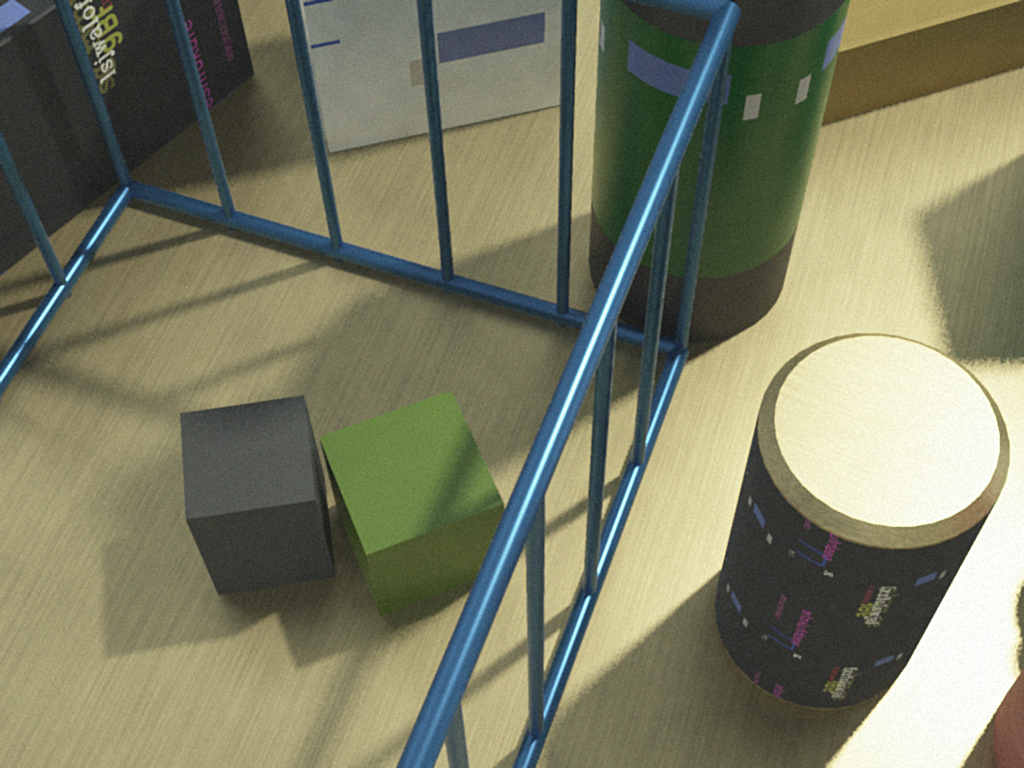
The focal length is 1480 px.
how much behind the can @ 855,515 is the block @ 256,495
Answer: 8.2 cm
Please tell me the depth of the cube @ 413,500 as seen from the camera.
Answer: 46.3 cm
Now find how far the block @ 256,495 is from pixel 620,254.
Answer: 15.9 cm
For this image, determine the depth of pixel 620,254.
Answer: 35.5 cm
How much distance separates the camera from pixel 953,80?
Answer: 61.5 cm
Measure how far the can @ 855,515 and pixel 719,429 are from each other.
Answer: 15.8 cm
